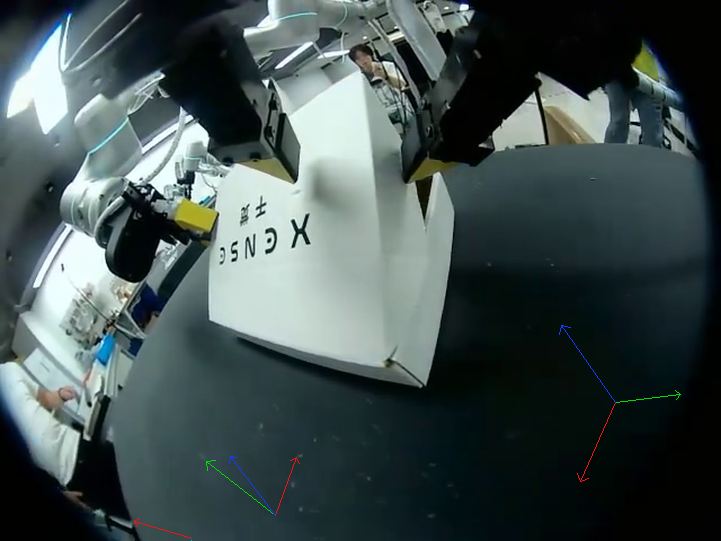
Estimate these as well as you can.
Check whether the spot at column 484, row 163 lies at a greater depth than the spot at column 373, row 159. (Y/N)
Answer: Y
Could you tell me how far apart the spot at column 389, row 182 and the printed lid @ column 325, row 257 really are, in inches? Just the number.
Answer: 1.8
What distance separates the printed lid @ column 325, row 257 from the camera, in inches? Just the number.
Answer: 4.1
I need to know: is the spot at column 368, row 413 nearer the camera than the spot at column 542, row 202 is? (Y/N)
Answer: Y
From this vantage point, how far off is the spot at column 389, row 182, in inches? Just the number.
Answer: 4.1
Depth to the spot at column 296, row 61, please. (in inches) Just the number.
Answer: 135.8
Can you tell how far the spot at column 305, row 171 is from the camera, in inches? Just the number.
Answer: 4.9
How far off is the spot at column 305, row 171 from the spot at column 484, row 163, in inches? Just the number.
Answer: 7.7
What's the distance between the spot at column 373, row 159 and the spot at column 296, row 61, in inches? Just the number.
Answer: 211.3
